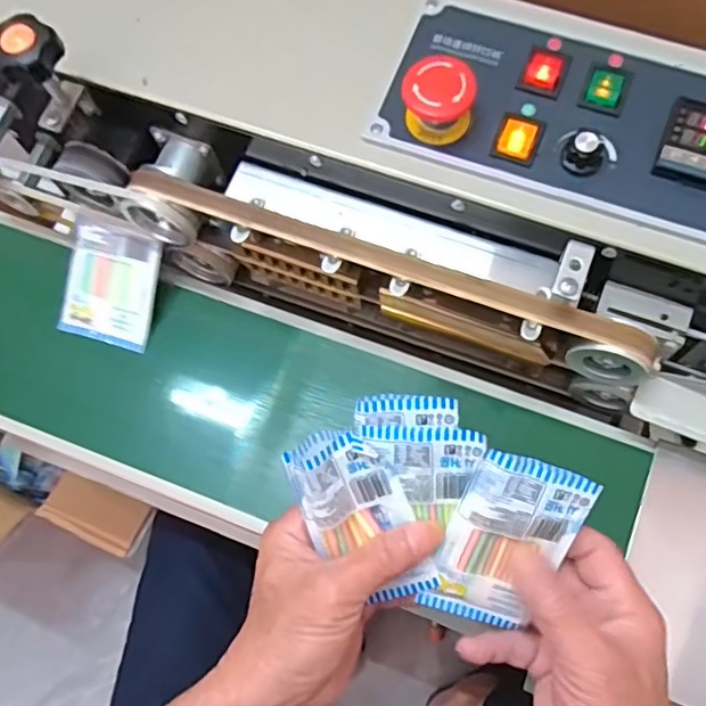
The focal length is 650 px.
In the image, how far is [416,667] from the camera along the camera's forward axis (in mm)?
973

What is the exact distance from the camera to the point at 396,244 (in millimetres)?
400

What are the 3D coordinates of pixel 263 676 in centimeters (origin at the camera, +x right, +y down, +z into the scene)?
(-4.4, 16.1, 31.1)

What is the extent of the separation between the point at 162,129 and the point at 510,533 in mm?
329

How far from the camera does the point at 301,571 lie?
1.068ft

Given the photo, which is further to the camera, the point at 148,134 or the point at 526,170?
the point at 148,134

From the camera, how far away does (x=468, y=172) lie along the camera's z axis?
15.03 inches

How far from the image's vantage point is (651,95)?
382 millimetres

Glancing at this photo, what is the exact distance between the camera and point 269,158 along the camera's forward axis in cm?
42.1

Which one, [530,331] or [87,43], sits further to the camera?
[87,43]

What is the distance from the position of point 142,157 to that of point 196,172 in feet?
0.122

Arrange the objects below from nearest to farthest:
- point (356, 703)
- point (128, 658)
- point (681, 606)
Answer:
1. point (681, 606)
2. point (128, 658)
3. point (356, 703)

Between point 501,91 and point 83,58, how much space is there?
0.249 metres

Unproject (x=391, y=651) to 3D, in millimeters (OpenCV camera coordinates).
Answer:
(61, 471, 979)

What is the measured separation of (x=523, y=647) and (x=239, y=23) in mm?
409

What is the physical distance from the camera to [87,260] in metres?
0.472

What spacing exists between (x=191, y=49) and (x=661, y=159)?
0.283 m

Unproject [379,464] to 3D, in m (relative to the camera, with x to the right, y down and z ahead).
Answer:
(0.015, 0.059, 0.335)

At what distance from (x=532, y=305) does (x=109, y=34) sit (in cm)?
30.7

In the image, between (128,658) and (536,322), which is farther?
(128,658)

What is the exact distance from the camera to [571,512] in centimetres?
32.9

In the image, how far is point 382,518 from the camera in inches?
13.67

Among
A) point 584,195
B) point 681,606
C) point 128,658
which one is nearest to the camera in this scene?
point 584,195
